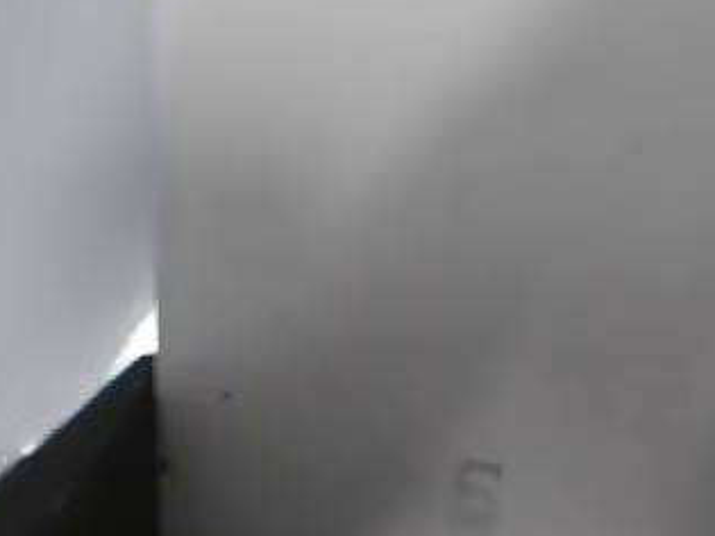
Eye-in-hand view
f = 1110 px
In this picture, how far from the camera is the white block seen at <489, 298>? Measure in millimeters. Roughly is fine. Tell me briefly.
It's 99mm away.
In three-dimensional space, how far apart are point <668, 207> and the white block seen at <489, 298>? Measure in millimeters. Roughly is fine. Tell me briefly.
It's about 18mm.
Is point <425, 10> more distant from the camera than 40mm? Answer yes or no.
Yes.
Which is farther from the spot the photo was taken from, point <101, 46> or point <670, 7>? Tell me briefly.
I'd go with point <101, 46>.
